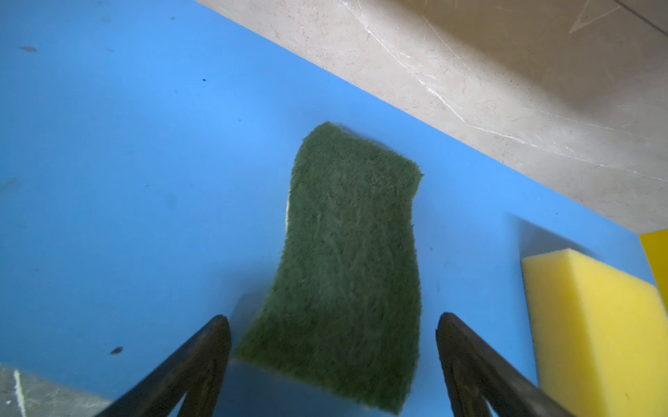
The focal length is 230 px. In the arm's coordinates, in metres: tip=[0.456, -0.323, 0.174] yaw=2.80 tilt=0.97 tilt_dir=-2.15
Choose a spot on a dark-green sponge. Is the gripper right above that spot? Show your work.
Dark-green sponge: at (335, 329)
Spot straight below the gripper: (331, 333)
Error right in the picture ≈ 0.001 m
Error up in the picture ≈ 0.001 m
Picture right, in the arm's axes = (cos(yaw), sin(yaw)) = (cos(2.80), sin(2.80)) = (-0.942, 0.335)
Picture up, in the arm's axes = (-sin(yaw), cos(yaw)) = (-0.335, -0.942)
Move = error right * picture right + error up * picture up = 0.001 * (-0.942, 0.335) + 0.001 * (-0.335, -0.942) = (-0.001, -0.001) m
Goal = tip + move = (0.456, -0.323) + (-0.001, -0.001) = (0.455, -0.324) m
Distance to move = sqrt((-0.001)^2 + (-0.001)^2) = 0.001 m
Lined up (within 0.02 m)? 0.001 < 0.02, so yes
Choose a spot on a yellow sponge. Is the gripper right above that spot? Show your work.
Yellow sponge: at (597, 311)
Spot straight below the gripper: (331, 333)
Error right in the picture ≈ 0.146 m
Error up in the picture ≈ 0.006 m
Picture right, in the arm's axes = (cos(yaw), sin(yaw)) = (cos(2.80), sin(2.80)) = (-0.942, 0.335)
Picture up, in the arm's axes = (-sin(yaw), cos(yaw)) = (-0.335, -0.942)
Move = error right * picture right + error up * picture up = 0.146 * (-0.942, 0.335) + 0.006 * (-0.335, -0.942) = (-0.140, 0.043) m
Goal = tip + move = (0.456, -0.323) + (-0.140, 0.043) = (0.316, -0.280) m
Distance to move = sqrt((-0.140)^2 + 0.043^2) = 0.146 m
Lined up (within 0.02 m)? 0.146 >= 0.02, so no
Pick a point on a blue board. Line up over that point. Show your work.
Blue board: at (147, 158)
Spot straight below the gripper: (331, 333)
Error right in the picture ≈ -0.091 m
Error up in the picture ≈ 0.073 m
Picture right, in the arm's axes = (cos(yaw), sin(yaw)) = (cos(2.80), sin(2.80)) = (-0.942, 0.335)
Picture up, in the arm's axes = (-sin(yaw), cos(yaw)) = (-0.335, -0.942)
Move = error right * picture right + error up * picture up = -0.091 * (-0.942, 0.335) + 0.073 * (-0.335, -0.942) = (0.061, -0.099) m
Goal = tip + move = (0.456, -0.323) + (0.061, -0.099) = (0.517, -0.422) m
Distance to move = sqrt(0.061^2 + (-0.099)^2) = 0.116 m
Lined up before the move (within 0.02 m)? 0.116 >= 0.02, so no
